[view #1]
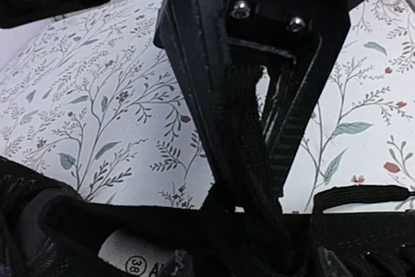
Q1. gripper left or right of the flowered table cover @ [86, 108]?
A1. right

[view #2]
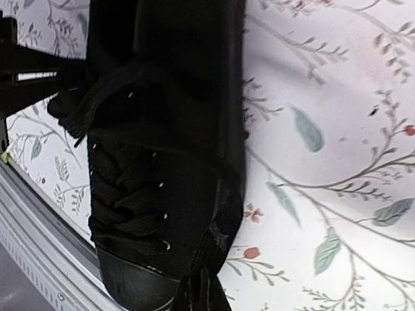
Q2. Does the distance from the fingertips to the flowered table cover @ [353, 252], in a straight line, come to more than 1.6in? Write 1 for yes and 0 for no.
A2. 1

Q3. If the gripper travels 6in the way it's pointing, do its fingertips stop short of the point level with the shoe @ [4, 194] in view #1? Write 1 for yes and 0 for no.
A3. 0

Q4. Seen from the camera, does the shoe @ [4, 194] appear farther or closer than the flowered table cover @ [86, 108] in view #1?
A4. closer

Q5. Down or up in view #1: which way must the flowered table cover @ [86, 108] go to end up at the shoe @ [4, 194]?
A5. down

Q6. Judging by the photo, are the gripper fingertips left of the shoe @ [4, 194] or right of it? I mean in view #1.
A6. right

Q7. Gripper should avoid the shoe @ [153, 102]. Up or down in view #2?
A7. down

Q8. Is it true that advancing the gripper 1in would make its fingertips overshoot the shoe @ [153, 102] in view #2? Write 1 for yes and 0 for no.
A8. 0

